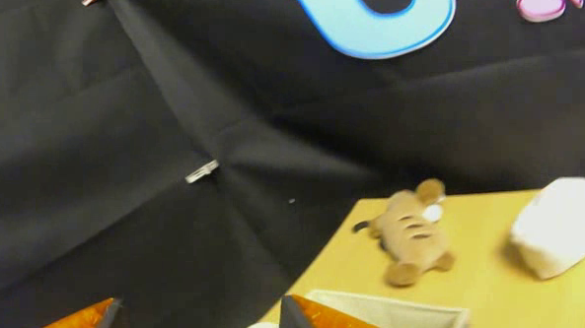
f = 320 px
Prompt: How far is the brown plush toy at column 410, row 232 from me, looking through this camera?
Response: 0.516 metres.

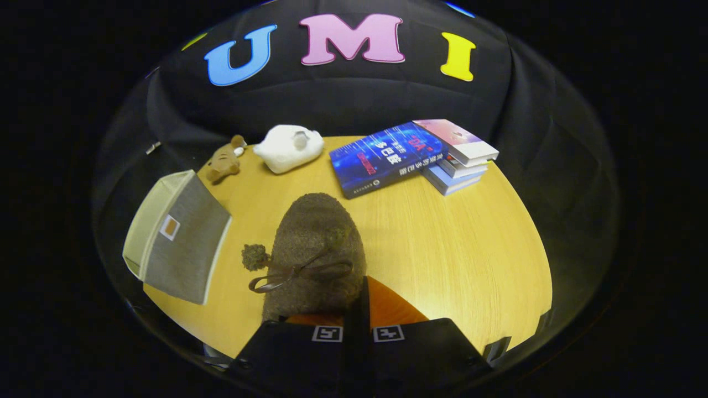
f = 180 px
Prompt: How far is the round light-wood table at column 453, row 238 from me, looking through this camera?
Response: 0.321 metres.

